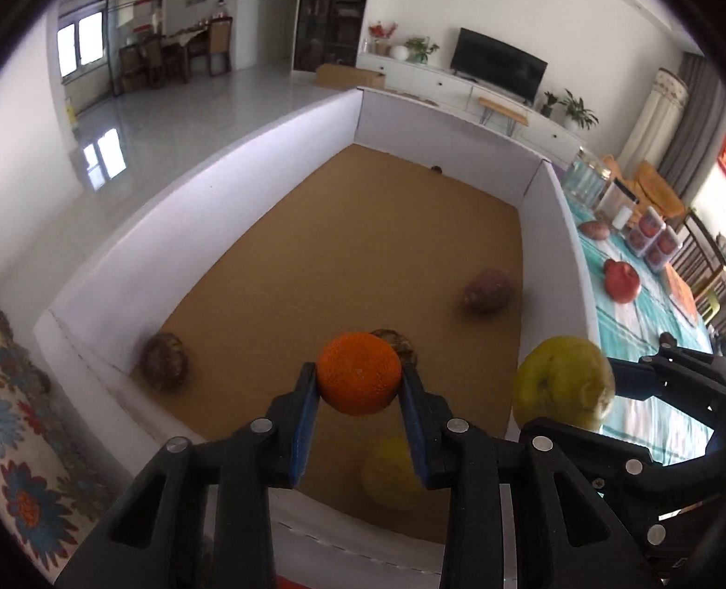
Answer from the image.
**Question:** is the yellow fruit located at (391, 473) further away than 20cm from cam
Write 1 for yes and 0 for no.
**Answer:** 0

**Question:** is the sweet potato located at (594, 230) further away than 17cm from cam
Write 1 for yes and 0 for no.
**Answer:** 1

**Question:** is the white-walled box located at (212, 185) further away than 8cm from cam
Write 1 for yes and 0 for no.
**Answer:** 1

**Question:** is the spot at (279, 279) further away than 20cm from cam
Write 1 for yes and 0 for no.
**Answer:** 1

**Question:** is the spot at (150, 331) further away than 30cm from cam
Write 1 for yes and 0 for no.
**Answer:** 0

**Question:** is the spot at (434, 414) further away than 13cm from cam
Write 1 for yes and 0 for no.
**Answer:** 0

